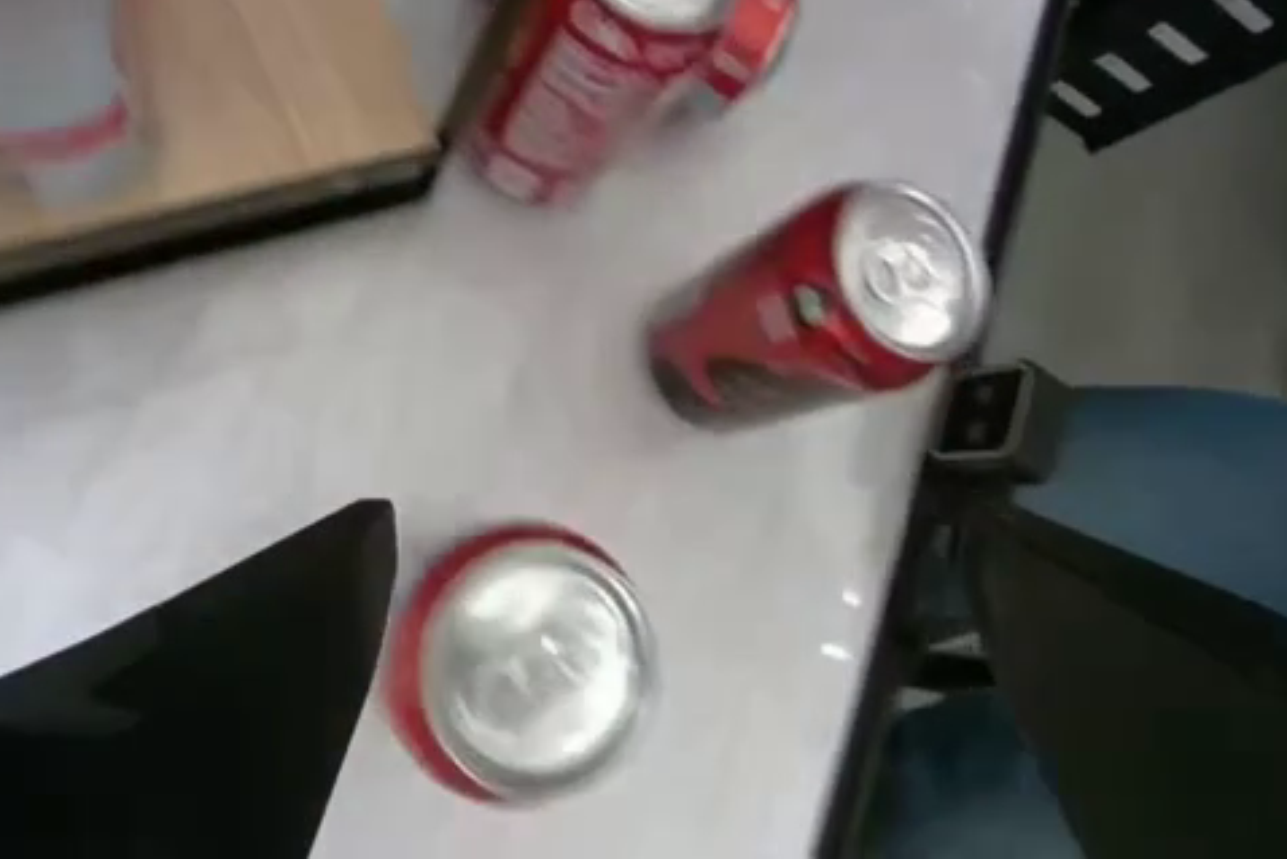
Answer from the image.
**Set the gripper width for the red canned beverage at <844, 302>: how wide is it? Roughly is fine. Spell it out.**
Six centimetres

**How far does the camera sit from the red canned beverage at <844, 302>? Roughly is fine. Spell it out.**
Twenty-four centimetres

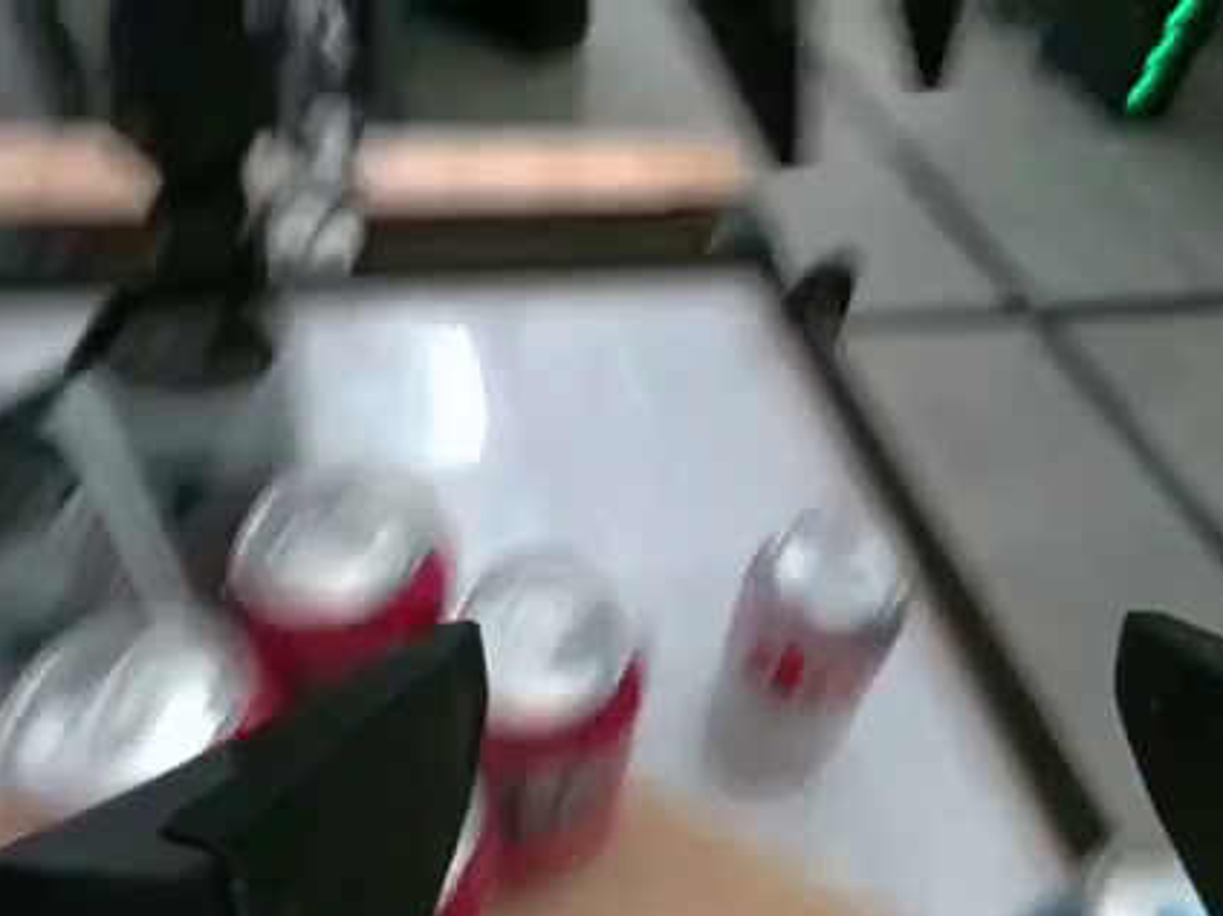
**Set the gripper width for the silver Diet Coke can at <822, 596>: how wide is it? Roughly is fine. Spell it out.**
Six centimetres

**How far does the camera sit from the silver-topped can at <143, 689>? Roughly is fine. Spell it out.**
Twenty-four centimetres

